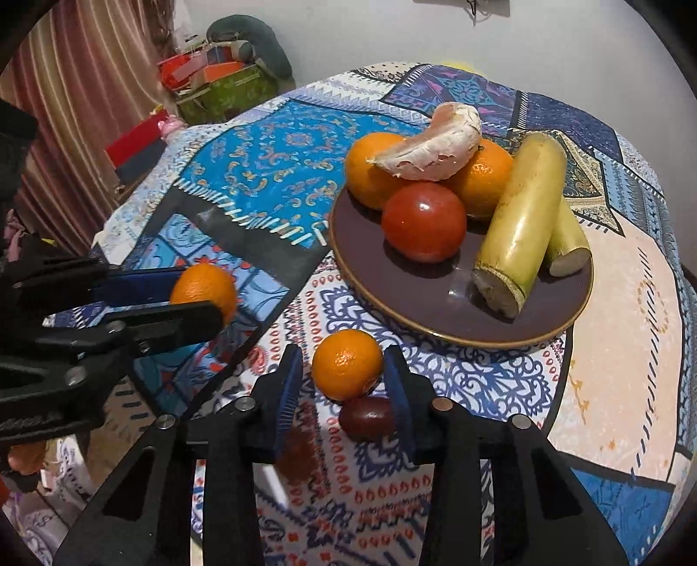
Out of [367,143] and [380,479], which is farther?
[367,143]

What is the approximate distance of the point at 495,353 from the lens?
4.86 inches

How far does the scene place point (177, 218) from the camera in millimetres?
211

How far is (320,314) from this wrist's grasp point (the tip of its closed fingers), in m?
0.03

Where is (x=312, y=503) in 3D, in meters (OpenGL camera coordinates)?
(-0.012, -0.097, -0.092)

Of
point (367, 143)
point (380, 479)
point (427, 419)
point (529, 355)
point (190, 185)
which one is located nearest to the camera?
point (427, 419)

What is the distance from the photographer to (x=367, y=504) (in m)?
0.09

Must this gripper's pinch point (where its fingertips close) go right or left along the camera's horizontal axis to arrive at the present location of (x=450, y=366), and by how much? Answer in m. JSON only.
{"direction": "right", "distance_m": 0.054}

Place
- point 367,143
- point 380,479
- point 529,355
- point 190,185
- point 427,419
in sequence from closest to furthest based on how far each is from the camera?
1. point 427,419
2. point 380,479
3. point 529,355
4. point 367,143
5. point 190,185

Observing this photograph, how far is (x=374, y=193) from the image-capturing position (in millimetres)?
164

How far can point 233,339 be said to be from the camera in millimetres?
149

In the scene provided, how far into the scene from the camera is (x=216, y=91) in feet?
3.08

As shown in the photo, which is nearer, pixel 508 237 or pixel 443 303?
pixel 508 237

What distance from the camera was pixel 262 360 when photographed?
0.458ft

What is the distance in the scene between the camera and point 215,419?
0.07 meters

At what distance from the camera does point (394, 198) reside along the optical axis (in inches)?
5.62

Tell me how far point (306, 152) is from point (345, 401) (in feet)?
0.79

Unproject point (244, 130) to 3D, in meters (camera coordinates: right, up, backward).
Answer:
(-0.114, 0.187, -0.264)

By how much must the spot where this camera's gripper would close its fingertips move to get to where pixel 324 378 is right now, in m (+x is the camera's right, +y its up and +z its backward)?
(-0.008, 0.000, 0.022)

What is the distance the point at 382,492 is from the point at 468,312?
100 mm

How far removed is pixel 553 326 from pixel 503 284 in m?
0.04

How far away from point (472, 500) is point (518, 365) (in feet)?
0.33

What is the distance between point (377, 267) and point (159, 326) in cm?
12.0

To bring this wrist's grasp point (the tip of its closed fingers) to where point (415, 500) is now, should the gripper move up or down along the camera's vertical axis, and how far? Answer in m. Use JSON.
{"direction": "down", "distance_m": 0.055}

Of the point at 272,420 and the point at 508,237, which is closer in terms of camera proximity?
the point at 272,420

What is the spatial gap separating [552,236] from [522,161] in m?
0.05

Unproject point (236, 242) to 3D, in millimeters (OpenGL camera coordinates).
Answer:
(-81, 37, -198)
